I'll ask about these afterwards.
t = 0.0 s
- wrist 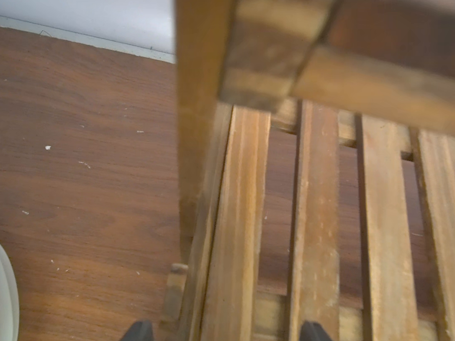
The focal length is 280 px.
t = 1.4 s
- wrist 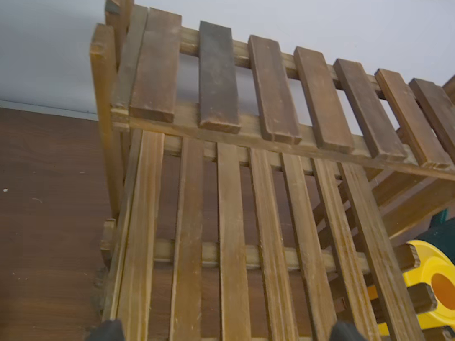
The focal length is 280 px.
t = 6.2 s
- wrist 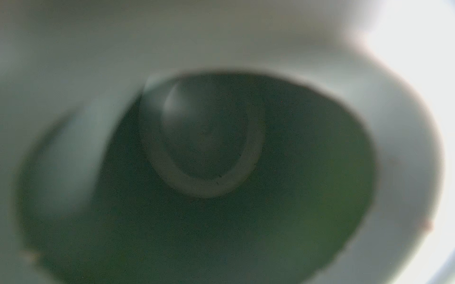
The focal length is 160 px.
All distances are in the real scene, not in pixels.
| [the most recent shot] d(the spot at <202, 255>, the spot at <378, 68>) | 9cm |
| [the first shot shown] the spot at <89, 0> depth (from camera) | 32cm |
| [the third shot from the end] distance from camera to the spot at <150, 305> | 25cm |
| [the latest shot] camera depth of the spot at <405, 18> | 4cm |
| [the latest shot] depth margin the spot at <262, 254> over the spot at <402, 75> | 3cm |
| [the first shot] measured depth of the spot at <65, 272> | 25cm |
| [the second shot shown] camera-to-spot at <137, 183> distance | 25cm |
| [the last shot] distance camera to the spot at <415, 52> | 4cm |
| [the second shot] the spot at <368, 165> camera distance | 20cm |
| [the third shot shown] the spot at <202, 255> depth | 8cm |
